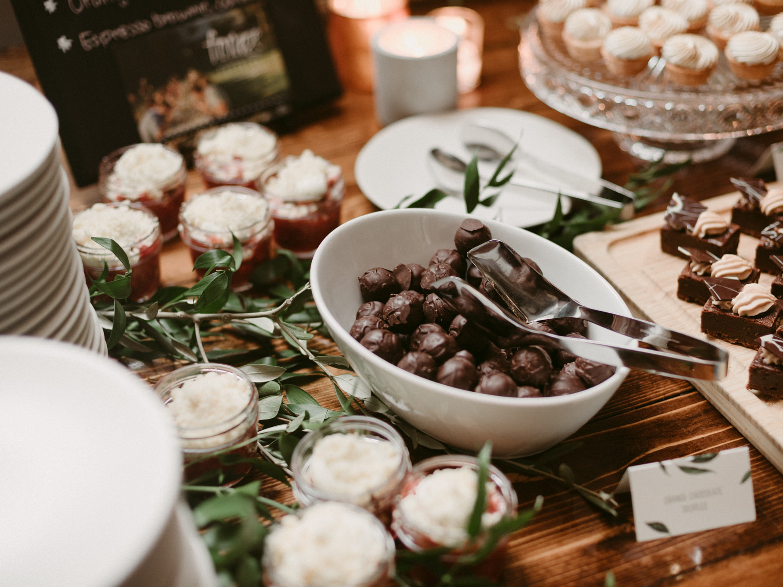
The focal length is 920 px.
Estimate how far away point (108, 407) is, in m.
0.46
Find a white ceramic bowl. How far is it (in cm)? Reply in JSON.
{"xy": [434, 396], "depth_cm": 55.8}
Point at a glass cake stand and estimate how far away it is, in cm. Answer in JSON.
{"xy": [685, 108], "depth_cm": 82.6}
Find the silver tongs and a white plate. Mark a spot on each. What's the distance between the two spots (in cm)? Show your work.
Silver tongs: pixel (572, 317), depth: about 62.7 cm
White plate: pixel (429, 132), depth: about 95.8 cm
Offset across the image: about 20.6 cm
Depth offset = 95.8 - 62.7 = 33.1 cm
Total distance = sqrt(offset across the image^2 + depth offset^2) = sqrt(20.6^2 + 33.1^2) = 39.0 cm
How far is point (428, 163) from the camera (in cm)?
90.1
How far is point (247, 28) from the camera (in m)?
0.93
